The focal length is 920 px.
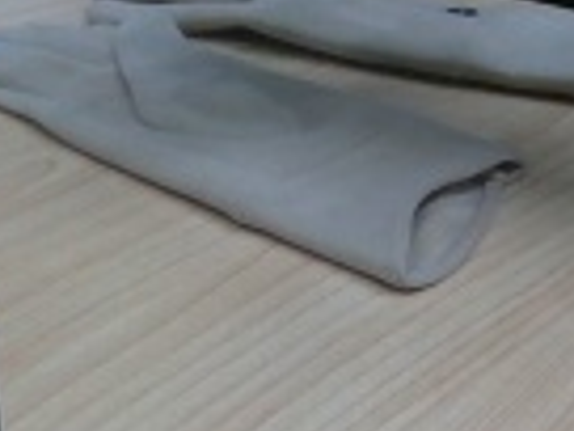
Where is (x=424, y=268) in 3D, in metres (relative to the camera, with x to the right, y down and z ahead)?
(0.038, 0.015, 0.250)

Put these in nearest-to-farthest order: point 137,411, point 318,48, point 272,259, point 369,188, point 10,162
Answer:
1. point 137,411
2. point 272,259
3. point 369,188
4. point 10,162
5. point 318,48

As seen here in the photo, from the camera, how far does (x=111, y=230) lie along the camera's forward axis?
0.276m

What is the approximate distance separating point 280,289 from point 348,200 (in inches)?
2.00

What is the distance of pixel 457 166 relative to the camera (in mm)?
297

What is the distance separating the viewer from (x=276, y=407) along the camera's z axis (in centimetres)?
20.0

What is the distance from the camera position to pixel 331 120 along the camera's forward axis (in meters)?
0.334

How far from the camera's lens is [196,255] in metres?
0.261

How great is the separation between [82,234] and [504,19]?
223 millimetres

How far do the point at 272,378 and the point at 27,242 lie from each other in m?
0.097

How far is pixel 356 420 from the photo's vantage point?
19.5 cm

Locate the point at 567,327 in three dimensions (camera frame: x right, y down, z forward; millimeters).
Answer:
(70, 28, 223)

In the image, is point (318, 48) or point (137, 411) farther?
point (318, 48)

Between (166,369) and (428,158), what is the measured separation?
0.427 ft

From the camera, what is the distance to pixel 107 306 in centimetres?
23.9

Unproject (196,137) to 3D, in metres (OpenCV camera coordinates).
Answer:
(-0.031, -0.026, 0.325)

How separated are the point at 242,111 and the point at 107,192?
0.216 feet

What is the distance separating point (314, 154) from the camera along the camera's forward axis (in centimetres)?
31.2

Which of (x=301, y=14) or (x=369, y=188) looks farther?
(x=301, y=14)

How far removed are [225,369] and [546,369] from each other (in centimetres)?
7.5

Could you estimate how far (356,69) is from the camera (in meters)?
0.389

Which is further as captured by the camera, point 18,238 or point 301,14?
point 301,14

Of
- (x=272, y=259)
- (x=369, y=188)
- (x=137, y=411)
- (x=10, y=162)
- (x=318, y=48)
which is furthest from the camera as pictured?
(x=318, y=48)
